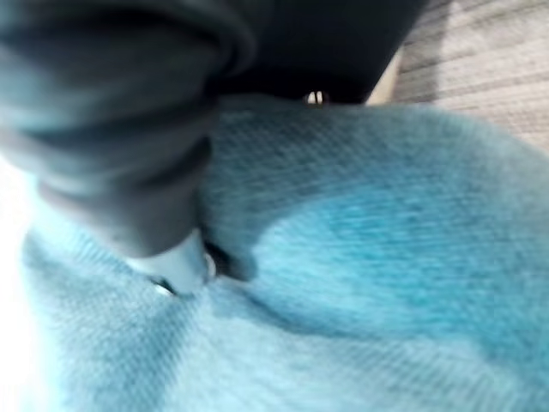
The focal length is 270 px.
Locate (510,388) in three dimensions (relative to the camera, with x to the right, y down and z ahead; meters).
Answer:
(0.072, 0.049, 0.077)

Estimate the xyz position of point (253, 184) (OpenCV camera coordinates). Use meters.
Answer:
(-0.003, -0.012, 0.091)

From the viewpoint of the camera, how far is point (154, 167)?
0.06 m

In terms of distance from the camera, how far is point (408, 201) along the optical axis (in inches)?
3.37

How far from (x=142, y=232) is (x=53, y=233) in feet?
0.16

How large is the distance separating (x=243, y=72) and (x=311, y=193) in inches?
1.79

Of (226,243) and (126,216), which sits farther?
(226,243)

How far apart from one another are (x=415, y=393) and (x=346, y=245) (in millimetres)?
46

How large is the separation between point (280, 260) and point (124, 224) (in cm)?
4.9

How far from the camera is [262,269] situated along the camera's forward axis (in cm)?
9.4

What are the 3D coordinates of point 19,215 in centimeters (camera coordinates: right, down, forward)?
(-9.4, -0.1, 10.5)

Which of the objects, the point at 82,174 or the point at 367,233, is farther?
the point at 367,233

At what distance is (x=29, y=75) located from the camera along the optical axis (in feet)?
0.15

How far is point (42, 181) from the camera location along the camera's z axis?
65 millimetres

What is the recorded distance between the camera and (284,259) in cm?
9.1

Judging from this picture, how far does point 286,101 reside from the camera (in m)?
0.10

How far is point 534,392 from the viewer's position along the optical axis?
7.6cm

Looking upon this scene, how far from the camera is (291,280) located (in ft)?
0.30

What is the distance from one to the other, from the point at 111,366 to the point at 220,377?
1.41 inches
